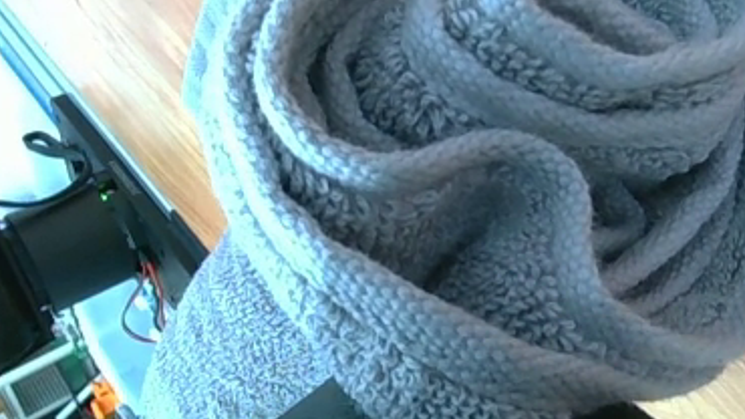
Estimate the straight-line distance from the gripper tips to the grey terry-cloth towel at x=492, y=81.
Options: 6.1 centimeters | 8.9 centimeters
6.1 centimeters
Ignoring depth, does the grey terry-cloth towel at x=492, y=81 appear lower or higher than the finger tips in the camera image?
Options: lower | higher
higher
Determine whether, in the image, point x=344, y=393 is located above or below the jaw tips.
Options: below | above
below
